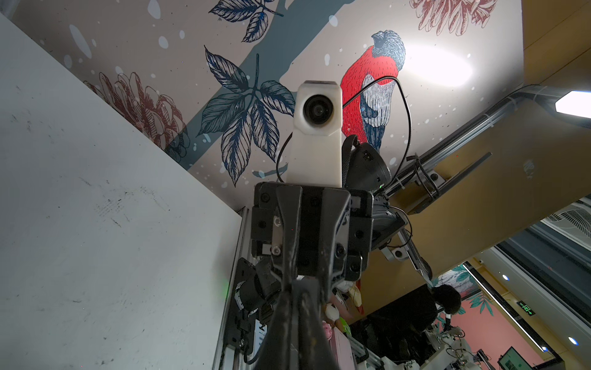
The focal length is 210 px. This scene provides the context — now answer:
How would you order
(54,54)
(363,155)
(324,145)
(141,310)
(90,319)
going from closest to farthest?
(324,145)
(363,155)
(90,319)
(141,310)
(54,54)

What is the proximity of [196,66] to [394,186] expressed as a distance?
0.70 metres

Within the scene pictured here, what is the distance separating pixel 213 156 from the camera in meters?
0.66

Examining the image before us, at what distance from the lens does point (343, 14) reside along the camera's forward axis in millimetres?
490

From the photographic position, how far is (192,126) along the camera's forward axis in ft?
1.99

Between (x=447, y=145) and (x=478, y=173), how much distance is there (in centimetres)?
25.2

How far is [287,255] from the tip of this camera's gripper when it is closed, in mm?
19

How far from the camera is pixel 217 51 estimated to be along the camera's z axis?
51.8 centimetres

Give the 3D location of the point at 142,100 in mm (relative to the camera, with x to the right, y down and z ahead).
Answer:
(-414, -204, 567)

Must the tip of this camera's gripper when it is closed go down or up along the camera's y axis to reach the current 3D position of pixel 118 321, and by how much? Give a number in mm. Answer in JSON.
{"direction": "down", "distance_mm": 136}

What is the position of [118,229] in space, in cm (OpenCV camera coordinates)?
(-31.0, 8.1, 36.5)

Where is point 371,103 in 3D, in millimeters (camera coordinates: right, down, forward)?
(224, -209, 603)

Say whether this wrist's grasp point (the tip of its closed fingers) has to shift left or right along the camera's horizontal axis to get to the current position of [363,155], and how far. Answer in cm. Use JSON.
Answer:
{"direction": "right", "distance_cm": 8.1}

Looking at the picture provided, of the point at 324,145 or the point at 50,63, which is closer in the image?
the point at 324,145

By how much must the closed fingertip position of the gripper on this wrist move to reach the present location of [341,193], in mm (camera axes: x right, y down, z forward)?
(34, -42, 54)

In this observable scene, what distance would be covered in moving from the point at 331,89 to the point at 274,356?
0.14m

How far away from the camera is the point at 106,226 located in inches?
13.92

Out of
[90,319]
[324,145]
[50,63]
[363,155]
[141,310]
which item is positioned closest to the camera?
[324,145]

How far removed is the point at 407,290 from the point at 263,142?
1.09 m

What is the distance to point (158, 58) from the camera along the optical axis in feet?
1.71

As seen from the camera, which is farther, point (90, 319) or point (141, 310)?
point (141, 310)

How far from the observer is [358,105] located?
601mm

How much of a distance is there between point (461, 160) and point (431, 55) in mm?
399

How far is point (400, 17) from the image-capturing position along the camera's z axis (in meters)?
0.50

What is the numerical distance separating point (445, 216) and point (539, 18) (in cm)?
65.9

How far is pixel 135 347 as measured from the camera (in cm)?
29.3
